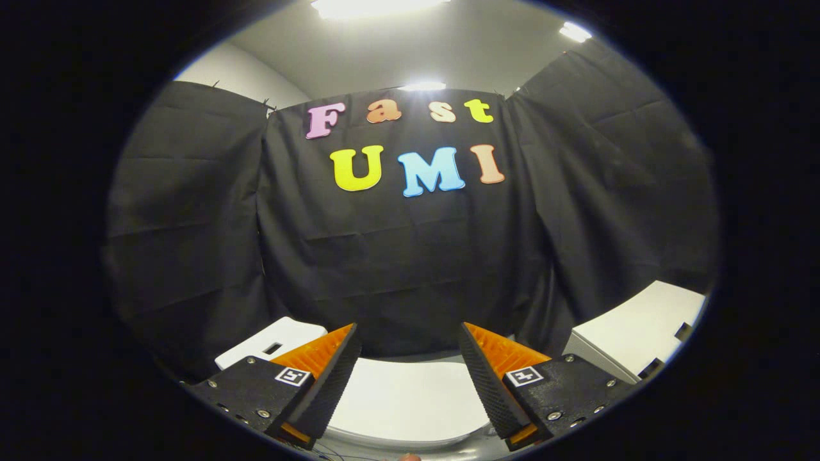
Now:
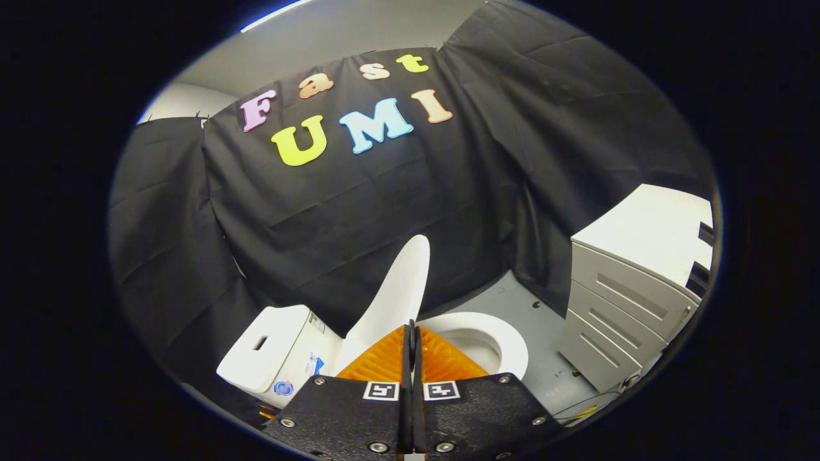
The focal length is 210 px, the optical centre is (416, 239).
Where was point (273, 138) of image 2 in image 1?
[332, 155]
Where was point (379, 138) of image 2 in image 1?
[431, 187]
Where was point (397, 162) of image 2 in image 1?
[441, 216]
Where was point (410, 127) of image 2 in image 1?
[462, 183]
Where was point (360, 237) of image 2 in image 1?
[386, 275]
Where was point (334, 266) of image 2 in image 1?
[353, 294]
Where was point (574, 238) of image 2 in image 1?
[572, 332]
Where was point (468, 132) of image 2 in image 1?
[514, 199]
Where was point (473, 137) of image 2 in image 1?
[517, 206]
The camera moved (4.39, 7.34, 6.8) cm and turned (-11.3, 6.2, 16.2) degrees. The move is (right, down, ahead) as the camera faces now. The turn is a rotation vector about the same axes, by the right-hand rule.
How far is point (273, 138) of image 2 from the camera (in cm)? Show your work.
Match in image 1: (332, 155)
Lens distortion: too large to triangulate
Estimated depth ≈ 89.3 cm
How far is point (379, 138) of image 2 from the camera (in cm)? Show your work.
Match in image 1: (431, 187)
Lens distortion: too large to triangulate
Estimated depth ≈ 103.3 cm
